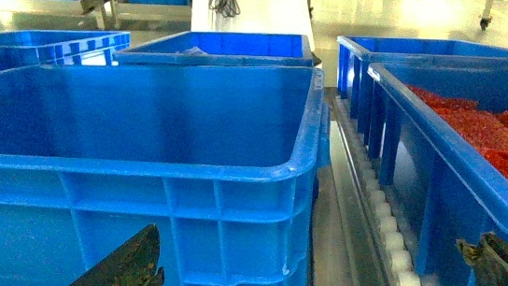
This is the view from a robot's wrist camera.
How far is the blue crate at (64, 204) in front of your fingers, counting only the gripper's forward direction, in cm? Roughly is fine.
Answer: 9
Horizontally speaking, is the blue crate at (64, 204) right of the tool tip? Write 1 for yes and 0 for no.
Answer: 0
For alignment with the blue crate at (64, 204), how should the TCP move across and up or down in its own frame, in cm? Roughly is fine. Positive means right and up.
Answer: [-13, -6]
